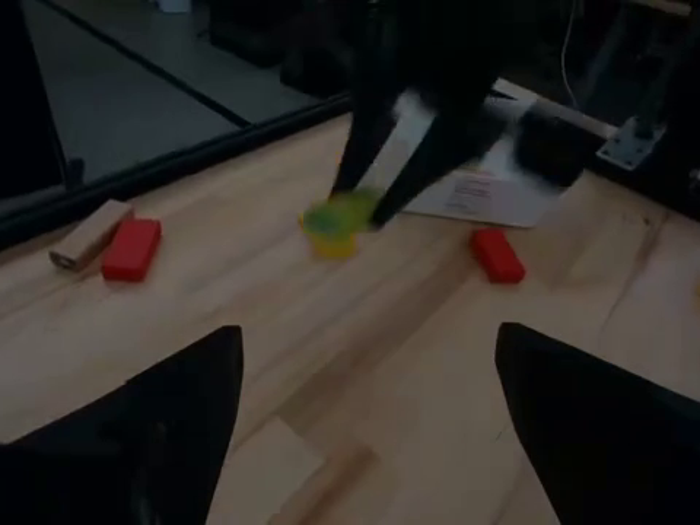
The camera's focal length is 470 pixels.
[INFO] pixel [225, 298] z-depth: 0.37 meters.
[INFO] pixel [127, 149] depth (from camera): 2.00 meters.
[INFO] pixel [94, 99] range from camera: 2.26 meters.
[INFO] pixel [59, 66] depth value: 2.45 meters.
